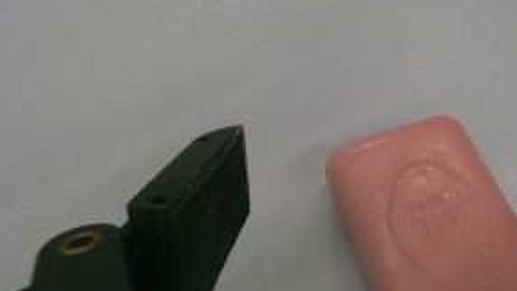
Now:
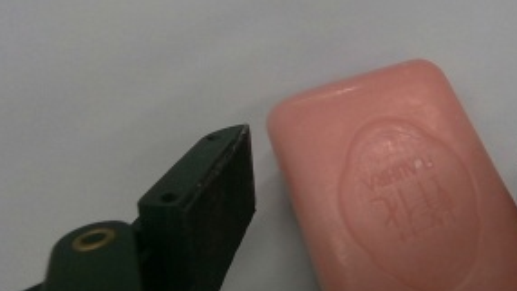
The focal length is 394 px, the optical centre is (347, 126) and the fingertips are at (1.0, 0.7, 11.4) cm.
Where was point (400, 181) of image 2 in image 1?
[433, 208]
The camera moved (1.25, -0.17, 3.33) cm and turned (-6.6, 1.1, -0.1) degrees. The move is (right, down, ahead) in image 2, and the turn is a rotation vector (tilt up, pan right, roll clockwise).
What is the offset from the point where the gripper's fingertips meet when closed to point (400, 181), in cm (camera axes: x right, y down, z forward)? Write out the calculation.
Same point in image 1: (433, 208)
Lens distortion: small
With the camera's turn undone = (433, 208) rotated by (6.6, -1.1, 0.1) degrees = (424, 161)
Shift in x = 424 - 400 = 24 px
Pixels from centre = 424 - 347 = 77 px
Depth = (focal length * move right - pixels from centre * move ahead) / shift = (394 * 1.25 - 77 * 3.33) / 24 = (492.5 - 256.41) / 24 = 236.09 / 24 = 9.8 cm
Right of the camera = (x - centre x) * depth / focal length = (400 - 347) * 9.8 / 394 = 1.3 cm
Down from the camera = (y - centre y) * depth / focal length = (181 - 126) * 9.8 / 394 = 1.4 cm
Offset = (right, down, depth) - fingertips = (1.3, 1.4, 9.8) - (1.0, 0.7, 11.4) = (0.3, 0.7, -1.6) cm
If I closed now, would that point be between the fingertips? yes
